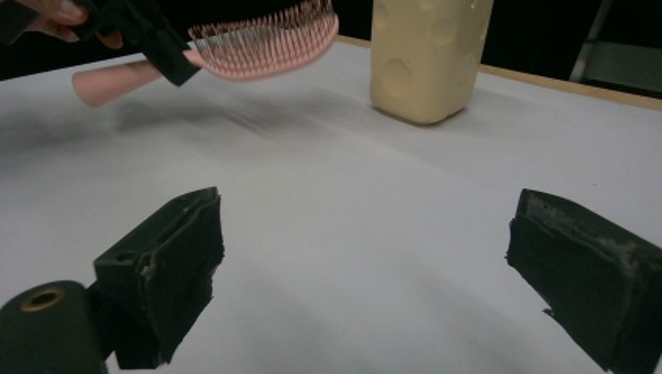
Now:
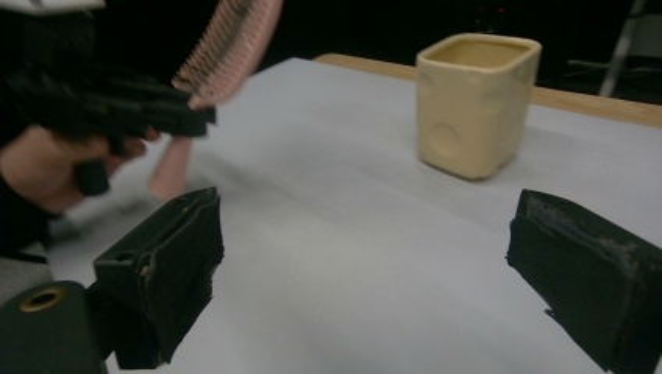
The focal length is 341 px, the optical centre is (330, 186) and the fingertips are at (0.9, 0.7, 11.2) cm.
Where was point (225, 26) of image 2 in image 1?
out of view
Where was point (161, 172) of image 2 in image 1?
[89, 75]
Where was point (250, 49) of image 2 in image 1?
out of view
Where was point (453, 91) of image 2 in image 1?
[407, 20]
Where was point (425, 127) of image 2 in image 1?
[379, 64]
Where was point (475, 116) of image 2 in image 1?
[427, 48]
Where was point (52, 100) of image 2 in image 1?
out of view
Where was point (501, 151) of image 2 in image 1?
[452, 96]
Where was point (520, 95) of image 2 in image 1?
[474, 32]
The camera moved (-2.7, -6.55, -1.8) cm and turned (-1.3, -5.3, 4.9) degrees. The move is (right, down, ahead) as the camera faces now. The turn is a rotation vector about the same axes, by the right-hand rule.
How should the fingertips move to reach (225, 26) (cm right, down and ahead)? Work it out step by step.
Match in image 1: out of view, so can't triangulate
Depth ~ 23.2 cm
Right of the camera = (x - centre x) * depth / focal length = (225 - 330) * 23.2 / 341 = -7.1 cm
Down from the camera = (y - centre y) * depth / focal length = (26 - 186) * 23.2 / 341 = -10.9 cm
Offset = (right, down, depth) - fingertips = (-7.1, -10.9, 23.2) - (0.9, 0.7, 11.2) = (-8.0, -11.6, 12.0) cm
Between the fingers? no
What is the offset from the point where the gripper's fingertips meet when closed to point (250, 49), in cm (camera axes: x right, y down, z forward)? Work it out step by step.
Match in image 1: out of view, so can't triangulate
Depth ~ 21.6 cm
Right of the camera = (x - centre x) * depth / focal length = (250 - 330) * 21.6 / 341 = -5.1 cm
Down from the camera = (y - centre y) * depth / focal length = (49 - 186) * 21.6 / 341 = -8.7 cm
Offset = (right, down, depth) - fingertips = (-5.1, -8.7, 21.6) - (0.9, 0.7, 11.2) = (-6.0, -9.4, 10.4) cm
Between the fingers? no
